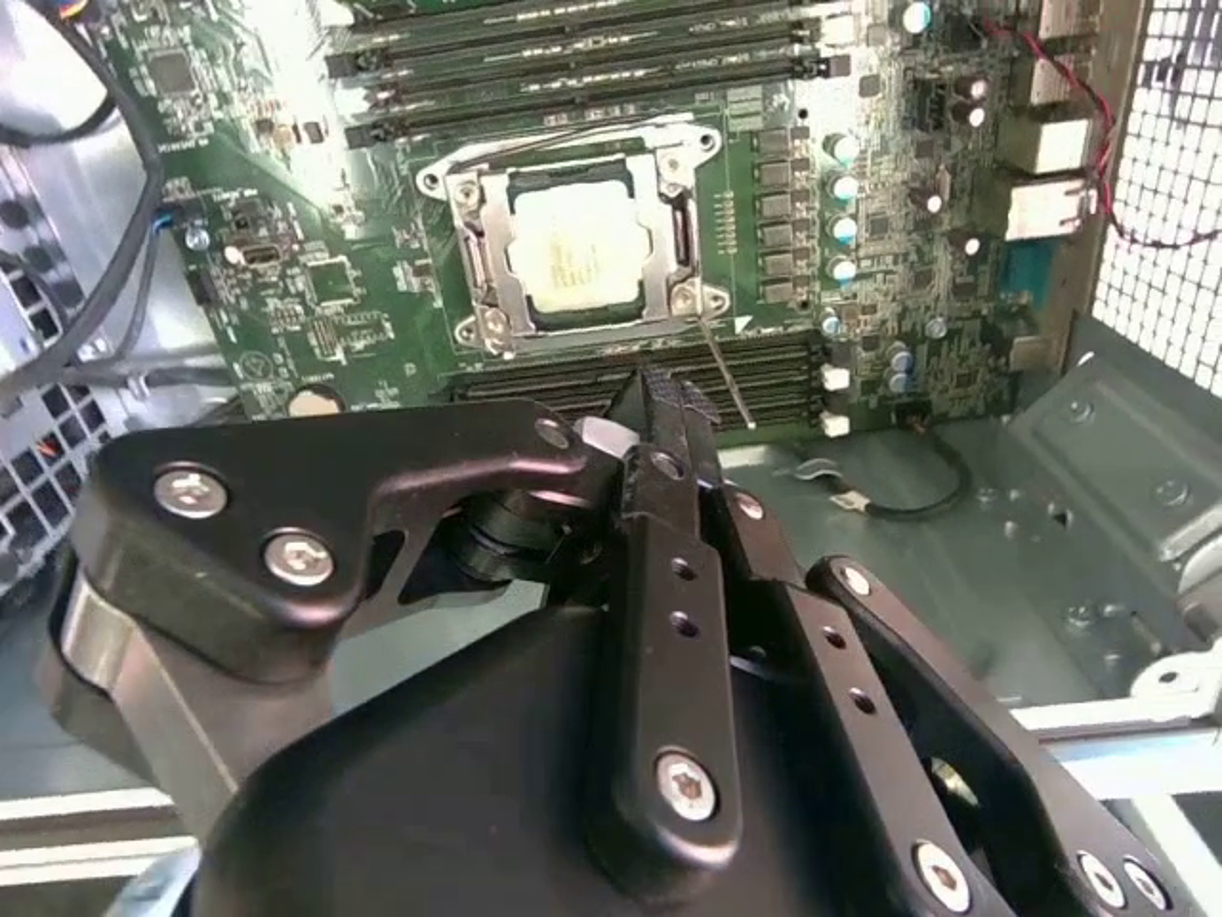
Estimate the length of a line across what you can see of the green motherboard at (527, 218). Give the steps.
Actual span ≈ 28.0 cm
Edge pixels: (176, 218), (974, 218)
Apparent span = 974 - 176 = 798 px
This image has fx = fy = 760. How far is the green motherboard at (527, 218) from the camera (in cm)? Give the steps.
Depth = focal length × actual span / apparent span = 760 × 28.0 / 798 = 26.7 cm
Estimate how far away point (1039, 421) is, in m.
0.242
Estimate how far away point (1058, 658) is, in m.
0.197
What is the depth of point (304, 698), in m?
0.069
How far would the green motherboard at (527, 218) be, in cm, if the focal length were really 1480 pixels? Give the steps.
Depth = focal length × actual span / apparent span = 1480 × 28.0 / 798 = 51.9 cm
